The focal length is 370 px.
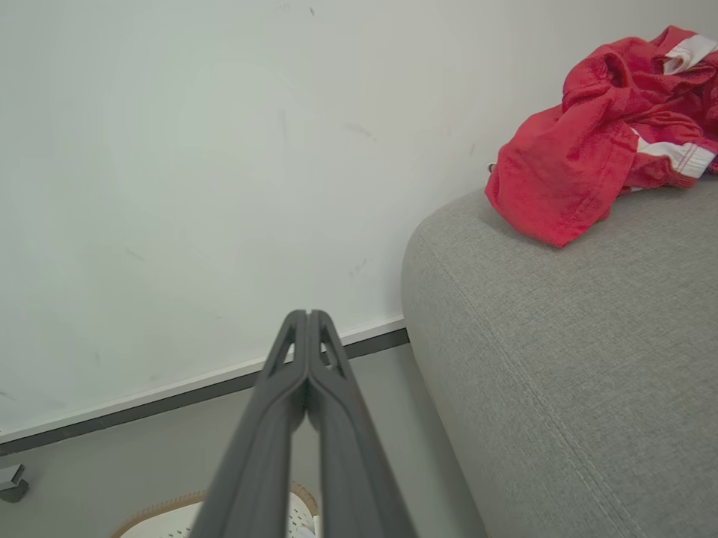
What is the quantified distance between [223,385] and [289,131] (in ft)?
1.797

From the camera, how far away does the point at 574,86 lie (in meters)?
0.345

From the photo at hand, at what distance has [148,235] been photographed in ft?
1.936

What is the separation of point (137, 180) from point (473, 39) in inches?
20.93

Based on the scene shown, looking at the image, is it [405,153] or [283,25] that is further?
[405,153]

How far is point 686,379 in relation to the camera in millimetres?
215

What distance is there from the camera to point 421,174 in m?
0.623

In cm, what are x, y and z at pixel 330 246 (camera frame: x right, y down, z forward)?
(-5.4, -3.9, 65.8)

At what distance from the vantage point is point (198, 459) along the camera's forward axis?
0.646 meters

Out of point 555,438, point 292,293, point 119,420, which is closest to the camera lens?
point 555,438

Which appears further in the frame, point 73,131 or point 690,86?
point 73,131

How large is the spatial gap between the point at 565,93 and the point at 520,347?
8.96 inches

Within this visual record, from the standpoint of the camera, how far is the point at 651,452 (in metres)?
0.198

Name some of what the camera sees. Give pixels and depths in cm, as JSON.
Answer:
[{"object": "grey woven seat", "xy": [618, 359], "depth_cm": 24.1}]

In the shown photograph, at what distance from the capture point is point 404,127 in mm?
583

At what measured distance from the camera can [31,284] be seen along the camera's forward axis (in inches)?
23.23

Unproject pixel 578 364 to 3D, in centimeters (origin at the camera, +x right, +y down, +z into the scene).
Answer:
(14.2, 6.3, 25.2)

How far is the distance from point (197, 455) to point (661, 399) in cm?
71.6
